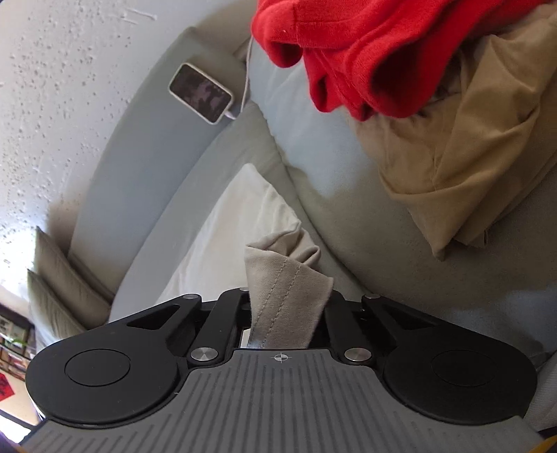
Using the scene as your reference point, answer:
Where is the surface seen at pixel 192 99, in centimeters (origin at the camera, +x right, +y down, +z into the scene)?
(-18.3, -26.6, 48.1)

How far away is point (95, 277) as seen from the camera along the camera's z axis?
77.1 centimetres

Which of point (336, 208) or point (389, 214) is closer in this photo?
point (389, 214)

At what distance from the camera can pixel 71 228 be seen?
2.577 feet

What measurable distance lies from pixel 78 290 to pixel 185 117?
2.381 ft

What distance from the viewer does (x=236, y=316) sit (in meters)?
0.08

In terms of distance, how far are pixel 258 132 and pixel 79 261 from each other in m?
0.86

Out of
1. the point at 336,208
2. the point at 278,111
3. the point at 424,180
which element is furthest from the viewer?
the point at 278,111

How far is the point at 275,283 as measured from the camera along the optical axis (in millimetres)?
94

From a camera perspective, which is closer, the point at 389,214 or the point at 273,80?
the point at 389,214

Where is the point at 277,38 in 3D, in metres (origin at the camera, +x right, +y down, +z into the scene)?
(-0.001, -0.066, 0.074)

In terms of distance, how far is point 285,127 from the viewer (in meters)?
0.23

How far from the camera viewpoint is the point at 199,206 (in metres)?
0.37

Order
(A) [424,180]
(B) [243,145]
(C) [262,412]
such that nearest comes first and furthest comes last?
(C) [262,412]
(A) [424,180]
(B) [243,145]

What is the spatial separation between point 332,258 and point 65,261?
1006 millimetres

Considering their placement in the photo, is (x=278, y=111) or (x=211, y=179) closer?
(x=278, y=111)

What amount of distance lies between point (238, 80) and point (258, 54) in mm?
122

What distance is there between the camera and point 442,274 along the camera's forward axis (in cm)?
8.7

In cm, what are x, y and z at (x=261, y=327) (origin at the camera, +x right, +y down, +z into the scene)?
(-0.6, 3.6, 8.9)

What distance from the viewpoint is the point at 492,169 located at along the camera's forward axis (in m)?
0.04

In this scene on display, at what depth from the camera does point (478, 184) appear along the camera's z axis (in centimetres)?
4.7

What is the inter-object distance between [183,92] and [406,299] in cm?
55.9

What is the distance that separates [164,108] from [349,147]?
521 millimetres
